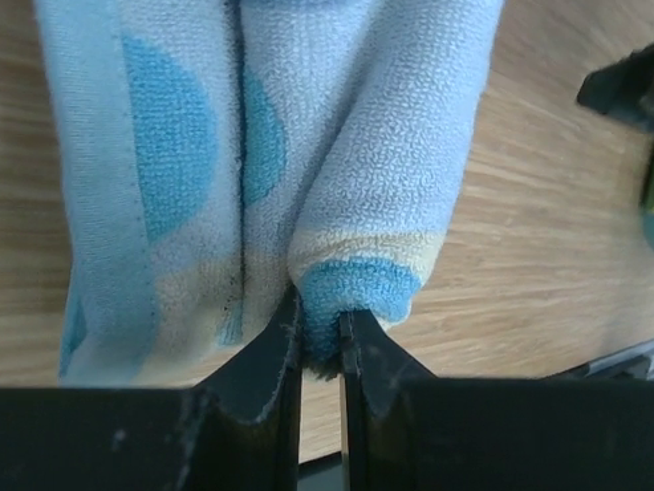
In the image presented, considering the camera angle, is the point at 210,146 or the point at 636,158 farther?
the point at 636,158

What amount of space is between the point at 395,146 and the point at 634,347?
0.454 meters

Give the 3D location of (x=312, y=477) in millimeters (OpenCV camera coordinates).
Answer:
(-6, 92, 207)

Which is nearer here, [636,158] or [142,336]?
[142,336]

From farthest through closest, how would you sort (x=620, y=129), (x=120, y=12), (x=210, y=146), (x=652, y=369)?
(x=652, y=369) > (x=620, y=129) > (x=210, y=146) > (x=120, y=12)

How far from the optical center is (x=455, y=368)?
0.857 feet

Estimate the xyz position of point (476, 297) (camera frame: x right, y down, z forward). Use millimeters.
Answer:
(74, 26, 256)

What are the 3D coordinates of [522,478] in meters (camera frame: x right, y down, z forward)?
(0.011, 0.014, 0.030)

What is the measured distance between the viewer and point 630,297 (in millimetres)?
420

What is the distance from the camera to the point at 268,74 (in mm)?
122

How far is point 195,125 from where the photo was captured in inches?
4.63

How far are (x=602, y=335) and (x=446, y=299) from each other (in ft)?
0.764

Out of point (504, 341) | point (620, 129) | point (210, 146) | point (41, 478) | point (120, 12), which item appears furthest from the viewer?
point (620, 129)

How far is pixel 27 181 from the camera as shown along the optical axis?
11.4cm

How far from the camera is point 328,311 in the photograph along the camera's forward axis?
0.126m

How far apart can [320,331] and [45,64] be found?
8.1cm

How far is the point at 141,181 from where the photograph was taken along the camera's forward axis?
0.114 metres

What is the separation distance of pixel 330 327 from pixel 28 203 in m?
0.074

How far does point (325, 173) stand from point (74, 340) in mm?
72

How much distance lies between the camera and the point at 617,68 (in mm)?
191

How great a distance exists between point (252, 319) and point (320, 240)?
0.123 ft

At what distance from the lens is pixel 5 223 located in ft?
0.372

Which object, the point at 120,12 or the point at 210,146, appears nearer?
the point at 120,12
